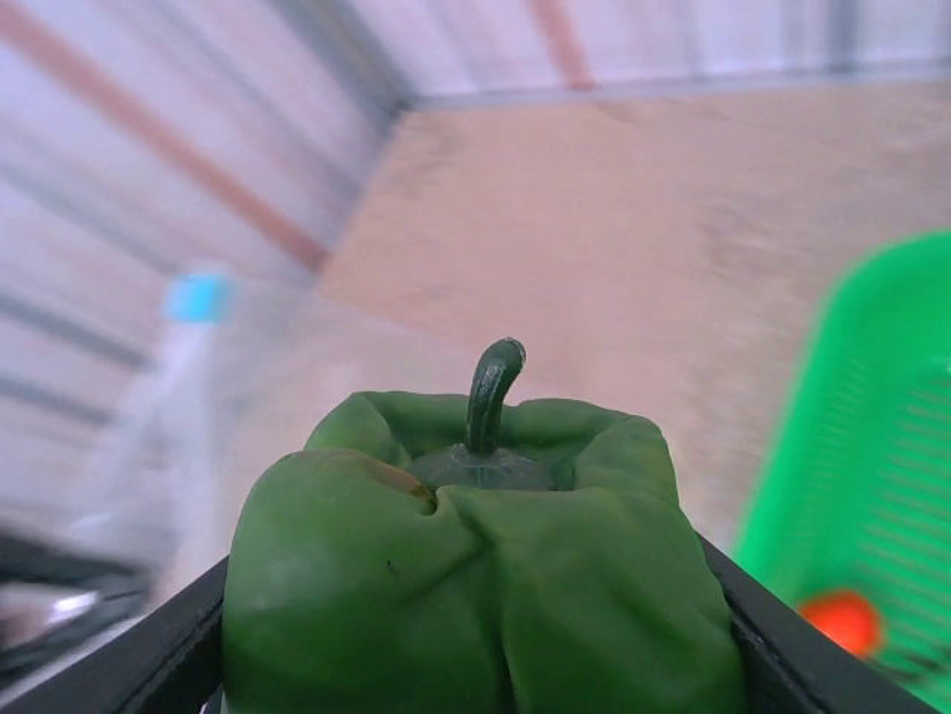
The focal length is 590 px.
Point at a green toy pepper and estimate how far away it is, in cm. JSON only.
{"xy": [483, 573], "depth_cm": 6.9}
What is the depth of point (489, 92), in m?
0.742
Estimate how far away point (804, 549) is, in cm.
34.7
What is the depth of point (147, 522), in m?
0.712
